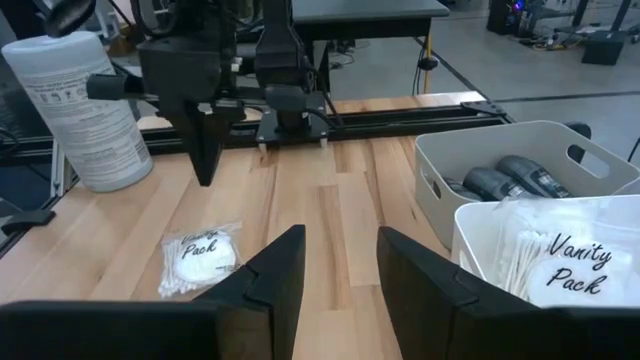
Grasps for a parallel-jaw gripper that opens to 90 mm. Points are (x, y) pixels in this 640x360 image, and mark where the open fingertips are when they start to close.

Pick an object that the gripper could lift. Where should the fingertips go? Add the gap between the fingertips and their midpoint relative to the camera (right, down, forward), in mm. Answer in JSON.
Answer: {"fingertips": [[161, 273], [242, 251]], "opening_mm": 90, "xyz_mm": [-128, 89, 363]}

